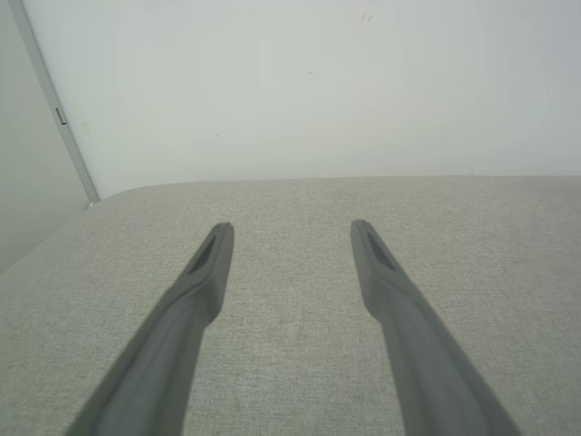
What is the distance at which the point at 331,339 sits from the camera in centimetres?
23.2

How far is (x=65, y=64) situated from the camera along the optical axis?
63.2 cm

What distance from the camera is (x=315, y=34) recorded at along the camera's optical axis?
555 mm

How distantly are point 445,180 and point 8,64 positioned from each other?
32.86 inches

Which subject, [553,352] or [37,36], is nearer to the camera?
[553,352]

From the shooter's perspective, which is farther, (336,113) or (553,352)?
(336,113)

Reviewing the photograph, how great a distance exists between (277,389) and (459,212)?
0.305 m

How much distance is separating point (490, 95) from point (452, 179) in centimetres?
26.8

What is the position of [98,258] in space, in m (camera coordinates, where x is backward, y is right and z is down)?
(-0.352, -0.221, 0.046)

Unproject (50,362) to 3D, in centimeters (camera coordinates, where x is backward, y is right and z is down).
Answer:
(-23.8, -18.8, 11.4)

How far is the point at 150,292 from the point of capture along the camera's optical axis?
11.48 inches

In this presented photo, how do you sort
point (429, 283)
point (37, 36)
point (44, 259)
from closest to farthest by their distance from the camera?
point (429, 283) → point (44, 259) → point (37, 36)

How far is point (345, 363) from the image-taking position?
216mm

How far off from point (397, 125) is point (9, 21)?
801 millimetres

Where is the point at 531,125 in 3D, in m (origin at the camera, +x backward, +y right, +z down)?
(-0.594, 0.527, -0.203)

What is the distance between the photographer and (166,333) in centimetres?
7.0

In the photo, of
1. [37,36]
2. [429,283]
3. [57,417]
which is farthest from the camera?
[37,36]

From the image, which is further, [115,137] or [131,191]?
[115,137]

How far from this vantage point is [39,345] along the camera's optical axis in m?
0.252

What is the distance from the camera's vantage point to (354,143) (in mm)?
657

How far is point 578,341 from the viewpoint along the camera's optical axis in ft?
0.681

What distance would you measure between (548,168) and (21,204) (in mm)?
1149

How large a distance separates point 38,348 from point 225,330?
157 mm
